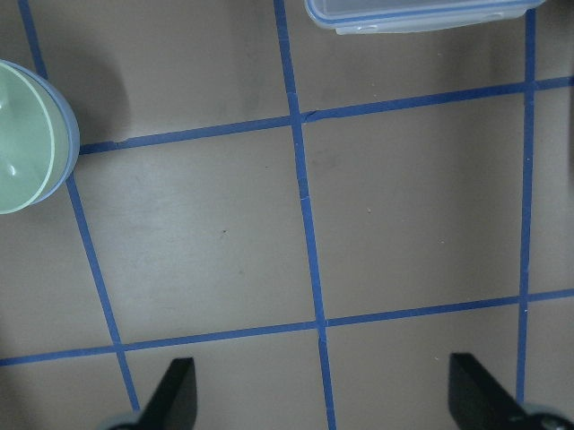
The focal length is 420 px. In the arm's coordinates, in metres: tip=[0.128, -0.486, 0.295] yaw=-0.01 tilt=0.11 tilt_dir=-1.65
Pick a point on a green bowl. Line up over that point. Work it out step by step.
Green bowl: pixel (22, 133)
Where the gripper would land: (301, 208)
Gap right in the image ≈ -0.281 m
Gap up in the image ≈ 0.088 m
Image right, in the arm's axes = (cos(yaw), sin(yaw)) = (cos(-0.01), sin(-0.01)) = (1.000, -0.010)
Image up, in the arm's axes = (-sin(yaw), cos(yaw)) = (0.010, 1.000)
Move = gap right × image right + gap up × image up = -0.281 × (1.000, -0.010) + 0.088 × (0.010, 1.000) = (-0.280, 0.091) m
Target = tip + move = (0.128, -0.486) + (-0.280, 0.091) = (-0.152, -0.395) m
Distance to move = √((-0.280)² + 0.091²) = 0.294 m
Lined up to begin with (within 0.02 m)? 0.294 ≥ 0.02, so no
